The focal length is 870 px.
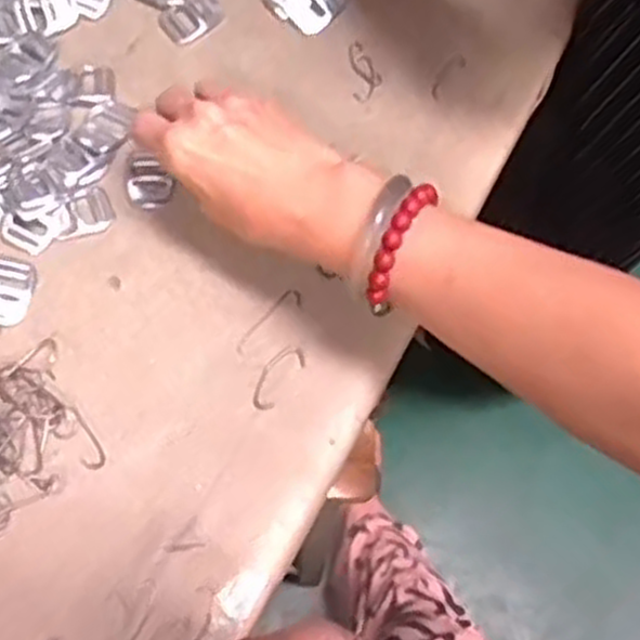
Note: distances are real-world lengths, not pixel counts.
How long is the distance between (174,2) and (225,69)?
5.7cm

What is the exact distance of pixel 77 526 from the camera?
0.44 m

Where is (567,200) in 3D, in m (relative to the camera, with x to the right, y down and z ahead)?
(0.213, -0.101, 0.769)

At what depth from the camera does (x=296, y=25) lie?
567mm

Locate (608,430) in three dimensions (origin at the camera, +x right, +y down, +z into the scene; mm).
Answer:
(116, 45, 355)

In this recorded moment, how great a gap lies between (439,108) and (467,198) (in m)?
0.06

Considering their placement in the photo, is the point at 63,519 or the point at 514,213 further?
the point at 514,213

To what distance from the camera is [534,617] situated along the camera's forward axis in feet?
3.93

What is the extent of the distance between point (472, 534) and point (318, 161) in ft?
2.92

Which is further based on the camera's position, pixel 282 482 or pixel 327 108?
pixel 327 108

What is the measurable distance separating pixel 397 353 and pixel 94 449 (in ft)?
0.56

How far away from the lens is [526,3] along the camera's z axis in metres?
0.57

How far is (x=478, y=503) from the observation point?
1.20 m

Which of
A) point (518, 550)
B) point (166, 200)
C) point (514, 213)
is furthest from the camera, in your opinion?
point (518, 550)

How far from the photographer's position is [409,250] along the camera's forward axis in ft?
1.31

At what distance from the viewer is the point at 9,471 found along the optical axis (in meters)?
0.44

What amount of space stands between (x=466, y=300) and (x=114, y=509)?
21.0 cm

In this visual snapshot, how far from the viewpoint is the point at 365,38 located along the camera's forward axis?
0.57 m

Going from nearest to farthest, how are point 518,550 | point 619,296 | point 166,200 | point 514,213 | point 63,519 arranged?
1. point 619,296
2. point 63,519
3. point 166,200
4. point 514,213
5. point 518,550

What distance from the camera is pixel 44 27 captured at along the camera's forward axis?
0.55 m

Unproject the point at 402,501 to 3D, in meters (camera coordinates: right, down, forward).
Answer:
(0.116, 0.261, 1.228)

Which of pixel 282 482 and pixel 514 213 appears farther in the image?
pixel 514 213

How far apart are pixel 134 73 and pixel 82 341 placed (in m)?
0.18
